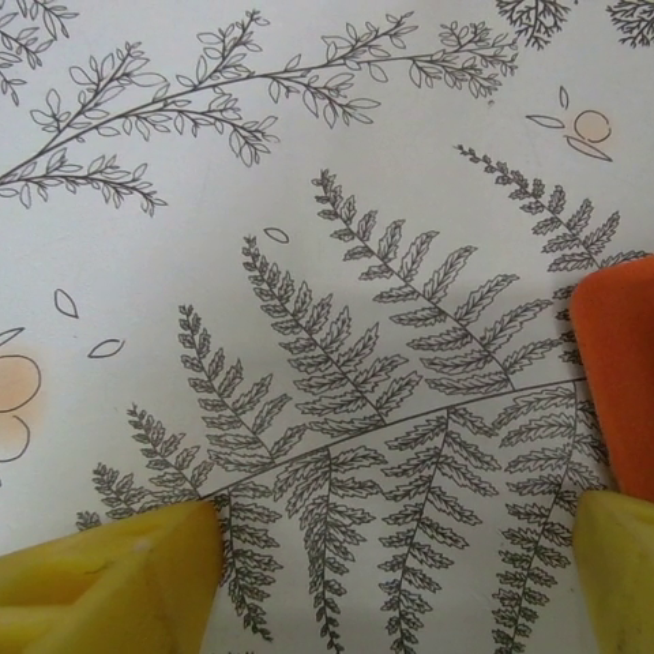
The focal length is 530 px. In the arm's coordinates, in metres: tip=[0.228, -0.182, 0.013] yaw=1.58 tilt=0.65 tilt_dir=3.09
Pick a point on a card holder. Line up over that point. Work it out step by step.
Card holder: at (641, 382)
Going straight down, the gripper lands at: (395, 520)
Error right in the picture ≈ 0.042 m
Error up in the picture ≈ 0.024 m
Picture right, in the arm's axes = (cos(yaw), sin(yaw)) = (cos(1.58), sin(1.58)) = (-0.009, 1.000)
Picture up, in the arm's axes = (-sin(yaw), cos(yaw)) = (-1.000, -0.009)
Move = error right * picture right + error up * picture up = 0.042 * (-0.009, 1.000) + 0.024 * (-1.000, -0.009) = (-0.024, 0.042) m
Target = tip + move = (0.228, -0.182) + (-0.024, 0.042) = (0.204, -0.140) m
Distance to move = sqrt((-0.024)^2 + 0.042^2) = 0.048 m
Lined up before moving (within 0.02 m)? 0.048 >= 0.02, so no
